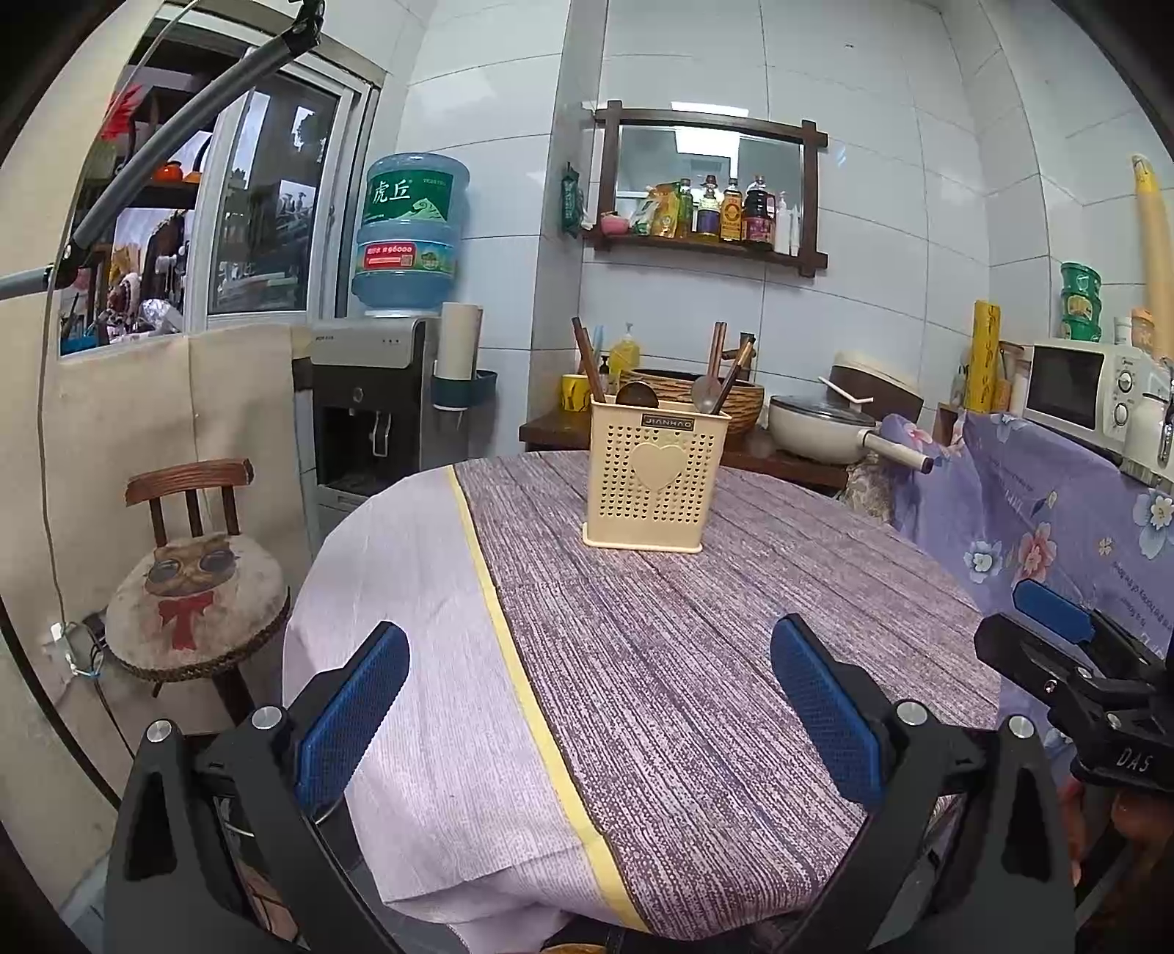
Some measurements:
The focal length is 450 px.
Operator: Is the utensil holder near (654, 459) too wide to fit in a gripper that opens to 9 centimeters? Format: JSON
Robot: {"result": true}
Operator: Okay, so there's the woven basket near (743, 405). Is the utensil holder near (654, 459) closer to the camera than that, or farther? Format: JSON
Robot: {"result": "closer"}
